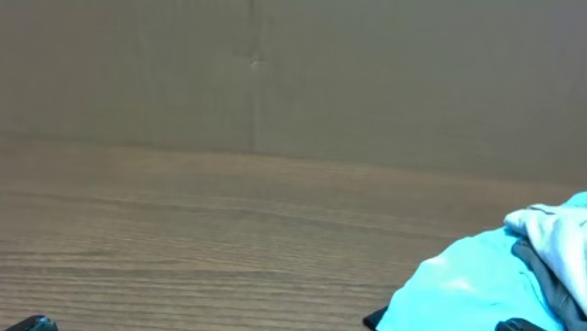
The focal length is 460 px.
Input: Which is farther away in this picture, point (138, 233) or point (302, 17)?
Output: point (302, 17)
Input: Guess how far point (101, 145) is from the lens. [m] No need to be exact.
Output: 0.65
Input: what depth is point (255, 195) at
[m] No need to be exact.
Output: 0.54
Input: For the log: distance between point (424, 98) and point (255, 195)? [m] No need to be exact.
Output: 0.25
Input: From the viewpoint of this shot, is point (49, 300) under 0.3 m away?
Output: no
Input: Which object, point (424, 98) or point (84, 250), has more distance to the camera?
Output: point (424, 98)
